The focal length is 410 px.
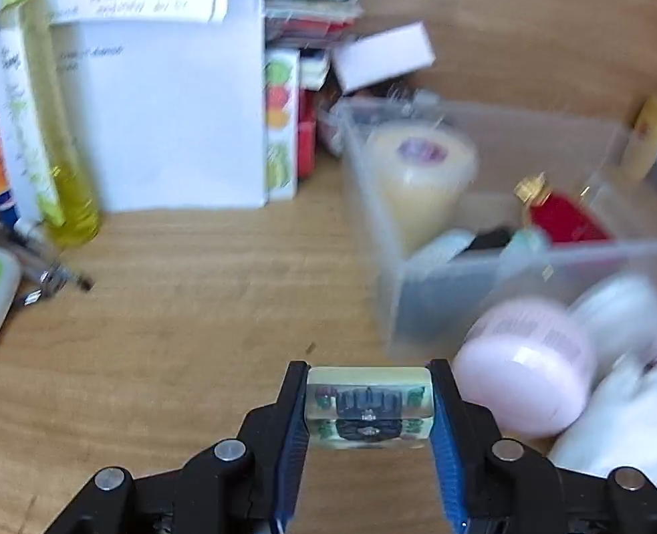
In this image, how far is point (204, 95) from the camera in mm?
233

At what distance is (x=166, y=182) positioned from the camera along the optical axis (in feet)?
0.899

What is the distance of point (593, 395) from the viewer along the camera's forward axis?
14.0 cm

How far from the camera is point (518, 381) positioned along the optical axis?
0.143m

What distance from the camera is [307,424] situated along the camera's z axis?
3.95 inches

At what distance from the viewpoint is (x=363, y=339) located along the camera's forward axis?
0.210m

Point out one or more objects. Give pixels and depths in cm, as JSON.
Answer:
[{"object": "bench", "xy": [211, 292], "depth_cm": 23.1}, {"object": "small pale block", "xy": [368, 407], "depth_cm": 10.0}]

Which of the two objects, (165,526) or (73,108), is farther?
(73,108)

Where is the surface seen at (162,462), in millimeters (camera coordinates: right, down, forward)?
(-75, 85, 156)

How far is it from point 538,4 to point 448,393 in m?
0.374

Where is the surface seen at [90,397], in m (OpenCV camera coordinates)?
(-0.121, 0.065, 0.175)

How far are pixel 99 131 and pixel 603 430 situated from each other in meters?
0.331

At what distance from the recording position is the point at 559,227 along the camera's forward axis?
0.814 feet

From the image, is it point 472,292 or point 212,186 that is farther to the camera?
point 212,186

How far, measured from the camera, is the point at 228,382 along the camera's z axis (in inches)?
7.43

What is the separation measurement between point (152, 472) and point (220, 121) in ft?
0.671

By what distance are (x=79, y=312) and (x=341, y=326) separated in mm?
156
